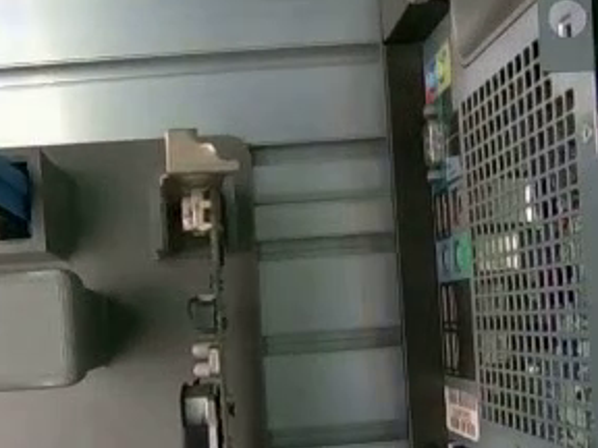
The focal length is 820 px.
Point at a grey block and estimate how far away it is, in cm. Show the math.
Pixel: (30, 324)
Edges: (29, 270), (35, 388)
Size in pixels = sqrt((35 - 29)^2 + (388 - 270)^2) = 118 px
Physical size: about 2.8 cm
Depth = focal length * physical size / size in pixels = 820 * 2.8 / 118 = 19.5 cm
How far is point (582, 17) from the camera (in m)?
0.188
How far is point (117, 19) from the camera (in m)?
0.338
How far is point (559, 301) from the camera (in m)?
0.219
